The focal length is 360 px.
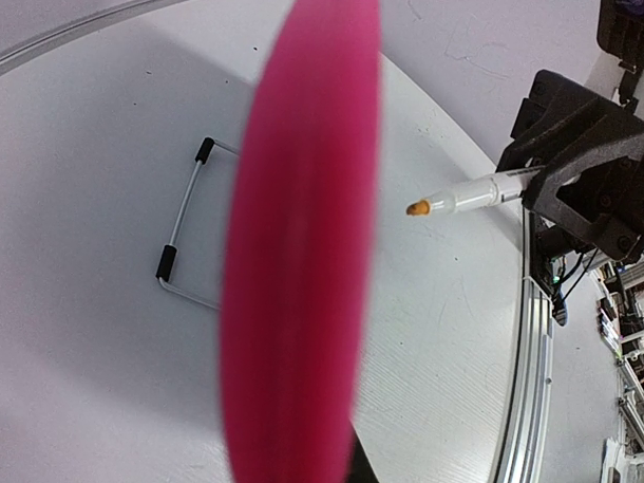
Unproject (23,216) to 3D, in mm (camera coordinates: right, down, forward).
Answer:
(-233, -18, 213)

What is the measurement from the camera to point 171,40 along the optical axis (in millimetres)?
377

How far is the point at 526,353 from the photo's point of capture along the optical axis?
1.527ft

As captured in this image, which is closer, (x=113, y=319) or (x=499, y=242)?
(x=113, y=319)

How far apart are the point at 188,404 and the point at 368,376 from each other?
167 millimetres

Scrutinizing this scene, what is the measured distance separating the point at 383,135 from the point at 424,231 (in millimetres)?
161

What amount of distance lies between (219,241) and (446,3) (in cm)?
63.7

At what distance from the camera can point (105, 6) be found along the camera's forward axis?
346 millimetres

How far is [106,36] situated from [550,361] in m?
0.787

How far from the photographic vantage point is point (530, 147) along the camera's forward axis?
0.381 feet

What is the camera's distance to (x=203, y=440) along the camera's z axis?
0.222 metres

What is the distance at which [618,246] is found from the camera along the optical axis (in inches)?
5.50

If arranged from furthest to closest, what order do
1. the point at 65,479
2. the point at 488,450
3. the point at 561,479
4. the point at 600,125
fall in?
the point at 561,479, the point at 488,450, the point at 65,479, the point at 600,125

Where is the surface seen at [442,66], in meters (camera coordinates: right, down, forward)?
(0.256, -0.367, 0.667)

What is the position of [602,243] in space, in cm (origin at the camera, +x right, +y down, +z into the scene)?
(14.4, 0.2, 14.6)

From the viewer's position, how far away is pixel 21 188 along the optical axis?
0.218 m

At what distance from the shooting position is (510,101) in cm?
65.0

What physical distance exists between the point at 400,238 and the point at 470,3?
512mm

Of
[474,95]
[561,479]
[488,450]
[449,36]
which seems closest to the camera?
[488,450]

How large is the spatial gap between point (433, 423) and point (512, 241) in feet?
1.333

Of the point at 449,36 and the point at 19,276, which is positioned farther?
the point at 449,36

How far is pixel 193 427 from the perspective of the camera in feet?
0.733

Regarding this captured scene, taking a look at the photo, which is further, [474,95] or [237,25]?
[474,95]
